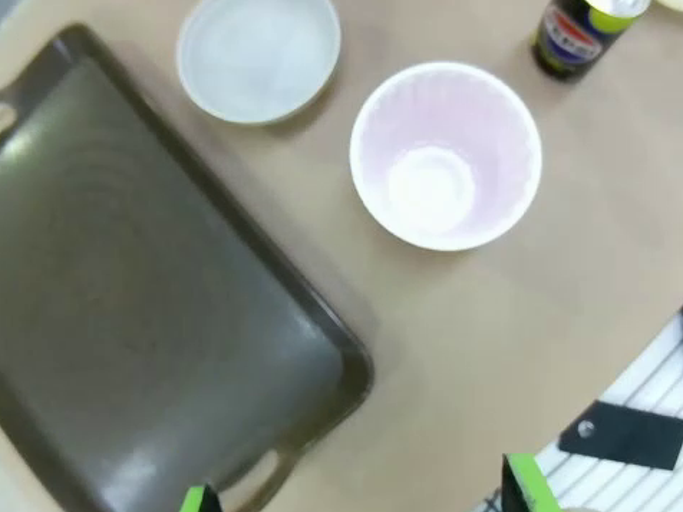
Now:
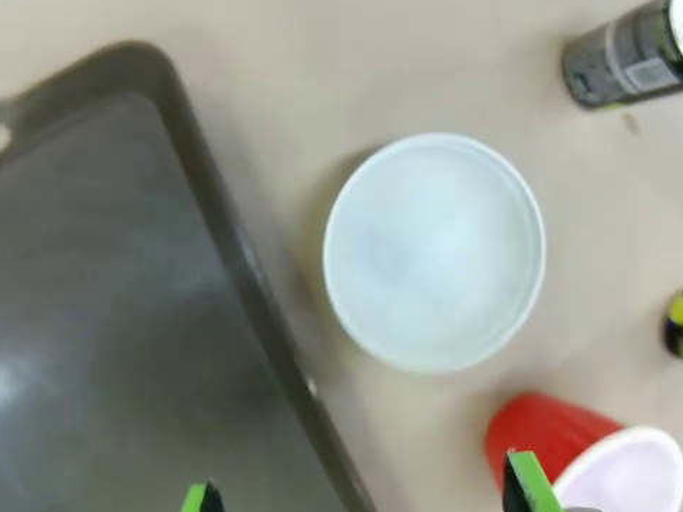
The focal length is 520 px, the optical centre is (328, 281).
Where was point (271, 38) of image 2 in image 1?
out of view
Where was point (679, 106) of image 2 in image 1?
out of view
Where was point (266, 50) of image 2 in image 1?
out of view
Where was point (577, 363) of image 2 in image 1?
hidden
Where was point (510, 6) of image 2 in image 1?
out of view
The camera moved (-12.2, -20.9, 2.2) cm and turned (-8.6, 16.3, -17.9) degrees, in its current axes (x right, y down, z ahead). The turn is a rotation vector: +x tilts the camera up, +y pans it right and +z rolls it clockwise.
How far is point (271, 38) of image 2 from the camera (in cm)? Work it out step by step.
In image 1: out of view, so can't triangulate
Depth by eye ≈ 26.1 cm
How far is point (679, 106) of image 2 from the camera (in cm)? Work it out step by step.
In image 1: out of view, so can't triangulate
Depth by eye ≈ 33.6 cm
